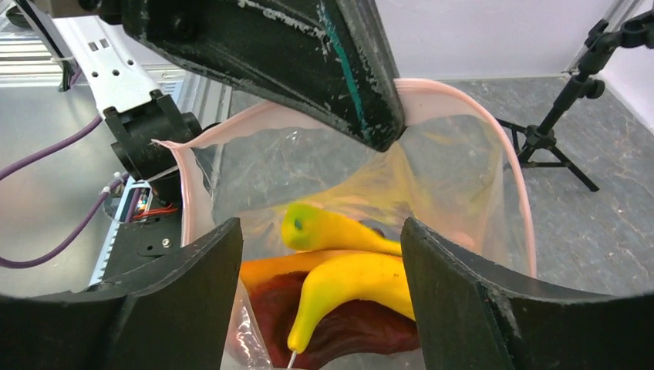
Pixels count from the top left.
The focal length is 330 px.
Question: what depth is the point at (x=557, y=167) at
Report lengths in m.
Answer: Approximately 0.498 m.

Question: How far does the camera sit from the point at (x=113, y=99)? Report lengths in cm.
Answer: Approximately 32.6 cm.

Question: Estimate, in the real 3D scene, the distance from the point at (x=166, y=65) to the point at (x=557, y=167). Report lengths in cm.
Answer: Approximately 69.7 cm.

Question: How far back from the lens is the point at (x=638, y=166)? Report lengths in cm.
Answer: Approximately 50.4 cm.

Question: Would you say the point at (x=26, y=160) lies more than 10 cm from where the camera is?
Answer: Yes.

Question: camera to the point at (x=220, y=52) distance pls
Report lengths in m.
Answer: Approximately 0.103 m.

